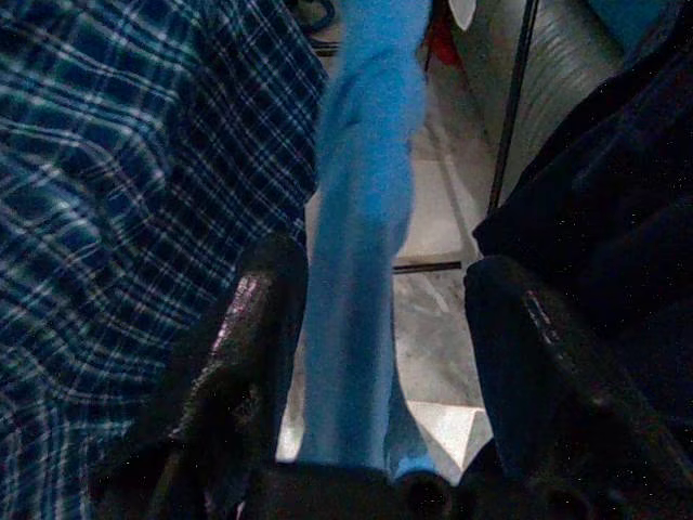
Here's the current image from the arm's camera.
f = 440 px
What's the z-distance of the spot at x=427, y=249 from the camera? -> approx. 92.3 cm
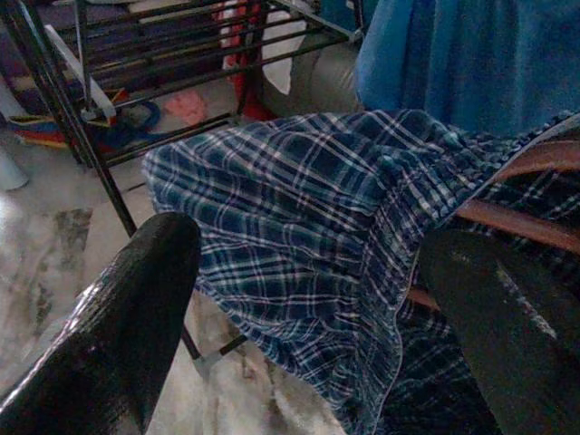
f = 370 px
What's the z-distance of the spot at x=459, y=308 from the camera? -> approx. 8.5 cm
